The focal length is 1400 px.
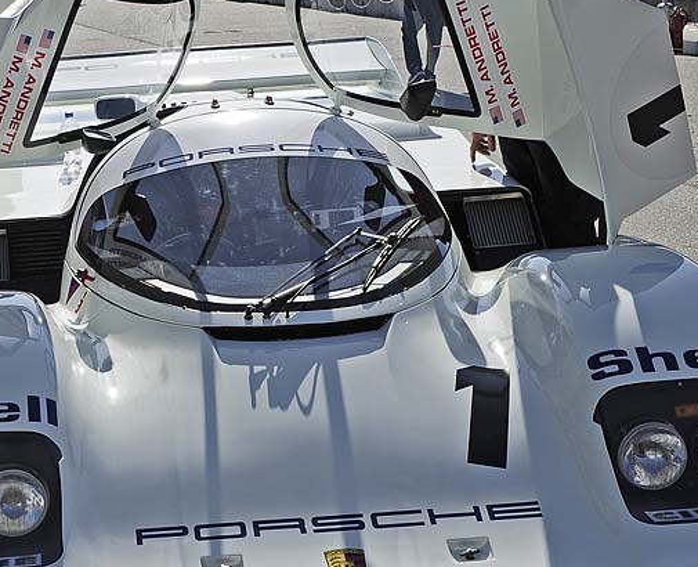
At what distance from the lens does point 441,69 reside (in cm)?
556

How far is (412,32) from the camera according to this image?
5.89 metres

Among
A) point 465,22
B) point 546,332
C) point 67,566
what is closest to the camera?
point 67,566

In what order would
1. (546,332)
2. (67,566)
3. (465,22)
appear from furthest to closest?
(465,22) → (546,332) → (67,566)

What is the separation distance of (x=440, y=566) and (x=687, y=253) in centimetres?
493

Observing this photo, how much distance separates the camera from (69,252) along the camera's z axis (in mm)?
4737

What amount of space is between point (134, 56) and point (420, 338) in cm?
309

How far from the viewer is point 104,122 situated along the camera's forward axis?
5.75 metres

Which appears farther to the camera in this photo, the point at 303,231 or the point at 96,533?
the point at 303,231

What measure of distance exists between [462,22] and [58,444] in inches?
97.4

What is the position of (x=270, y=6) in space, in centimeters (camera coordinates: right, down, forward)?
(-175, -618, 3099)

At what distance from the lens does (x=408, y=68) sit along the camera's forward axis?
6.15 meters

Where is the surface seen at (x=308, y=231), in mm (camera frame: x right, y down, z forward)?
(-133, -172, 4642)

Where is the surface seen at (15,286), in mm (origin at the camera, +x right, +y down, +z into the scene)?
(-1327, 15, 5548)

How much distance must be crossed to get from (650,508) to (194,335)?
142cm

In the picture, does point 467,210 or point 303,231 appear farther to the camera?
point 467,210

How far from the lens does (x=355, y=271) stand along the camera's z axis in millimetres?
4505

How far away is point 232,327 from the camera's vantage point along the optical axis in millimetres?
4281

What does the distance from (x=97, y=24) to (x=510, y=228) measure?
2.66 metres

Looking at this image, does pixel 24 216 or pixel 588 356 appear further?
pixel 24 216

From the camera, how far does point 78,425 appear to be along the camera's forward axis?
392 cm

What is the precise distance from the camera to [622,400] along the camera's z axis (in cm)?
394

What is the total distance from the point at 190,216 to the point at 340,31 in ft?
4.41
